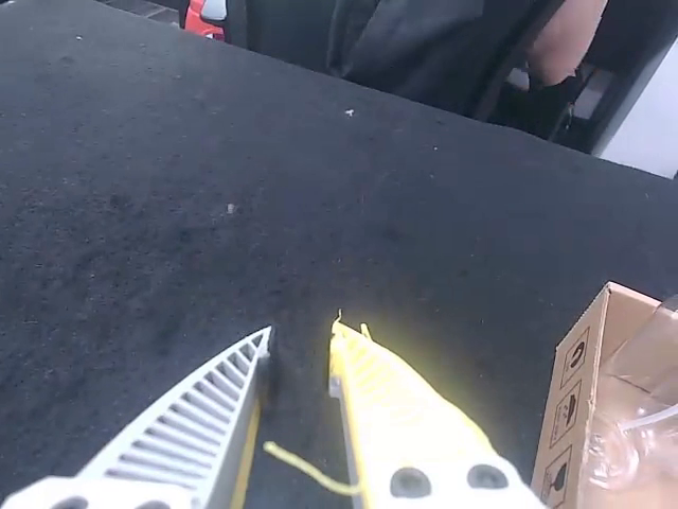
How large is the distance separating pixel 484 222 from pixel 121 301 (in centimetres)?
22.8

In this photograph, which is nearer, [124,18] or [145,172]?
[145,172]

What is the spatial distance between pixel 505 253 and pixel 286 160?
16.1cm

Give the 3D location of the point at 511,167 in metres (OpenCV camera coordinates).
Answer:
(0.142, -0.063, 0.374)

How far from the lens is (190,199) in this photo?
30.1cm

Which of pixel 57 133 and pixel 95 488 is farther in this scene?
pixel 57 133

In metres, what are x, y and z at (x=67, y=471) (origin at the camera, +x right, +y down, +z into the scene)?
(-0.101, 0.086, 0.187)

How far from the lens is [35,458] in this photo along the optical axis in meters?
0.188

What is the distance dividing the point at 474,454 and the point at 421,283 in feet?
0.656

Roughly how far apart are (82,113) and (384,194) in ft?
0.735

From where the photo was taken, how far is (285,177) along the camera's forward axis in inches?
12.95

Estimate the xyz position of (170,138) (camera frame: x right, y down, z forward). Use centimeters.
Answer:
(-11.2, -7.7, 34.2)

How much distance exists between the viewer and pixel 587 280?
298 mm

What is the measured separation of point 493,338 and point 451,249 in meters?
0.065

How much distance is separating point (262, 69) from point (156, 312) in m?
0.270

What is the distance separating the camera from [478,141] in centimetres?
39.5

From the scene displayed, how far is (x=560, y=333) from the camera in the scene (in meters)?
0.266

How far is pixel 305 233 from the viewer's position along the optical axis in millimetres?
294

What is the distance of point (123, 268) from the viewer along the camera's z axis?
0.257 m

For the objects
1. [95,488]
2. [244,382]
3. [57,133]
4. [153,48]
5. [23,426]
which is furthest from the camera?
[153,48]

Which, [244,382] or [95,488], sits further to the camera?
[244,382]

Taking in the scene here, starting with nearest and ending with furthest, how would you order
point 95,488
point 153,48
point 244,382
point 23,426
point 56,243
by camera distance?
point 95,488 → point 244,382 → point 23,426 → point 56,243 → point 153,48

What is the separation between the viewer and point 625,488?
0.208 metres
